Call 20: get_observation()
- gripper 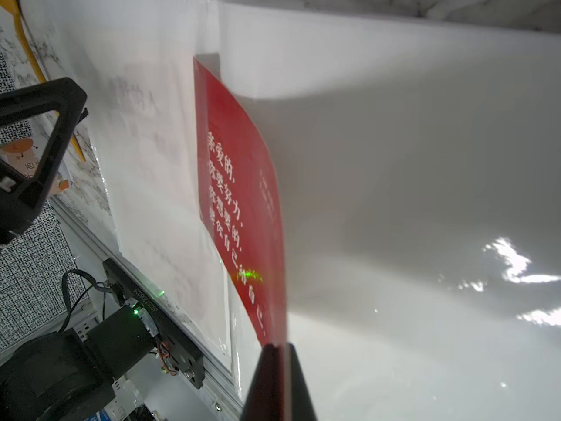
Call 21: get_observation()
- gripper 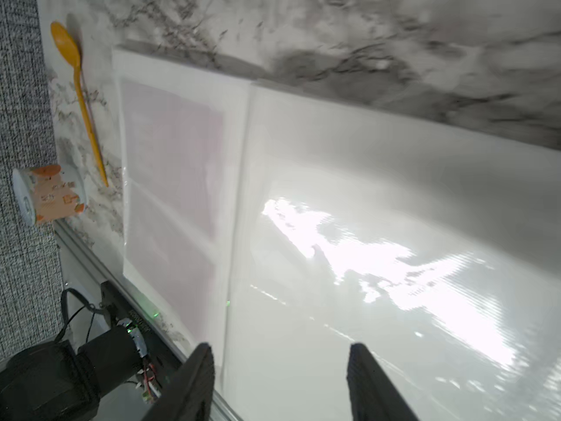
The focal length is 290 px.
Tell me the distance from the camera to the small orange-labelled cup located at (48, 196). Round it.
Relative to the camera, the small orange-labelled cup located at (48, 196) sits at a depth of 15 inches.
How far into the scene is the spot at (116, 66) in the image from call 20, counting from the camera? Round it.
The distance from the camera to the spot at (116, 66) in the image from call 20 comes out to 7 inches.
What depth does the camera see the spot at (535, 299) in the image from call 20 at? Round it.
The distance between the lens and the spot at (535, 299) in the image from call 20 is 3 inches.
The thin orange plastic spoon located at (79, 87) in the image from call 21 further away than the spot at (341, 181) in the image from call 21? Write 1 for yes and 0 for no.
1
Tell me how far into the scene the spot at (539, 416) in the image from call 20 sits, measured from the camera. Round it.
The distance between the lens and the spot at (539, 416) in the image from call 20 is 4 inches.
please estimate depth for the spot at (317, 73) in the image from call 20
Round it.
The spot at (317, 73) in the image from call 20 is at a depth of 4 inches.
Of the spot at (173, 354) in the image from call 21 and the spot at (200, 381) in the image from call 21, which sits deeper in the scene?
In terms of distance to the camera, between the spot at (173, 354) in the image from call 21 and the spot at (200, 381) in the image from call 21 the larger belongs to the spot at (173, 354) in the image from call 21.
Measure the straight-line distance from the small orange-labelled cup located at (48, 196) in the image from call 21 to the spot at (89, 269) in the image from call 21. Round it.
Straight-line distance, the small orange-labelled cup located at (48, 196) in the image from call 21 to the spot at (89, 269) in the image from call 21: 6 inches.
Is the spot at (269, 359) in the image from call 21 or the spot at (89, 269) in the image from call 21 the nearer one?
Out of the spot at (269, 359) in the image from call 21 and the spot at (89, 269) in the image from call 21, closest to the camera is the spot at (269, 359) in the image from call 21.
